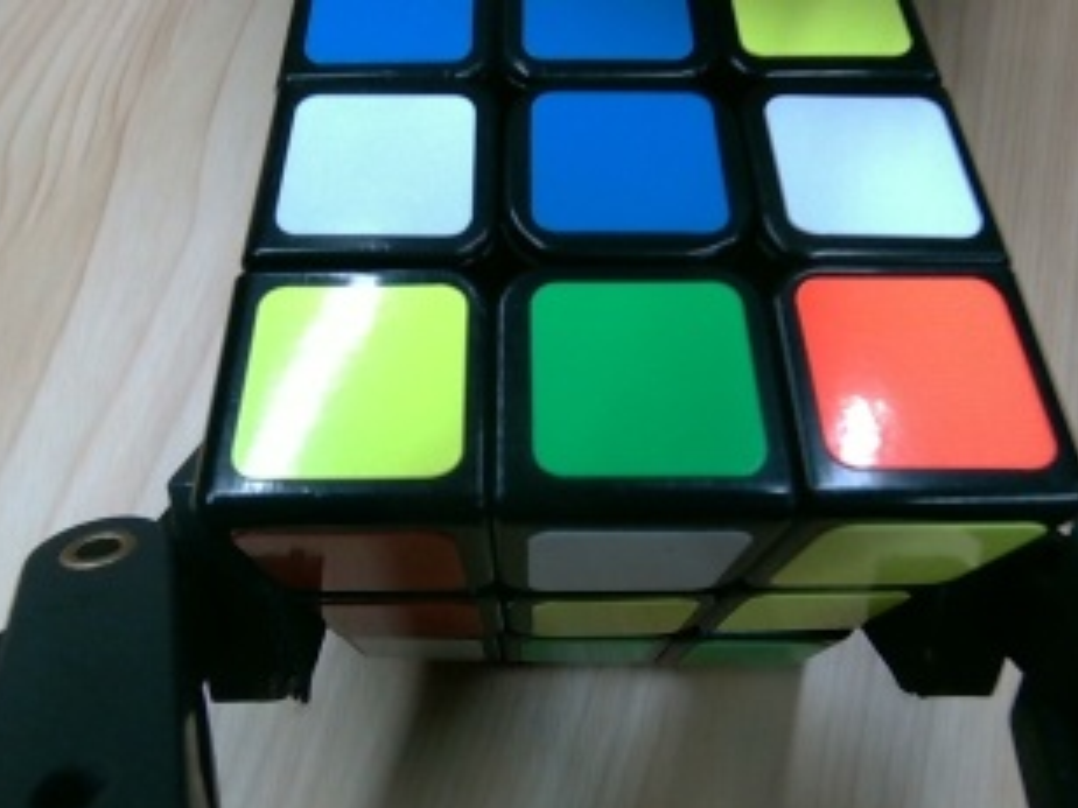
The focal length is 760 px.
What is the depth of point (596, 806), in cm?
9.4
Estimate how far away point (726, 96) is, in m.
0.064
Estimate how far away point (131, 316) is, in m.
0.125
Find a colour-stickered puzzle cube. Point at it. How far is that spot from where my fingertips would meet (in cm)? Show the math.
Where the fingertips would meet: at (592, 433), depth ~ 11.2 cm
Colour-stickered puzzle cube: at (635, 414), depth ~ 5.1 cm
Forward = object depth - fingertip depth = 5.1 - 11.2 = -6.1 cm
Right of the fingertips ~ -0.3 cm
Down from the fingertips ~ -0.2 cm
Distance = sqrt(forward**2 + right**2 + down**2) = sqrt((-6.1)**2 + (-0.3)**2 + (-0.2)**2) = 6.1 cm
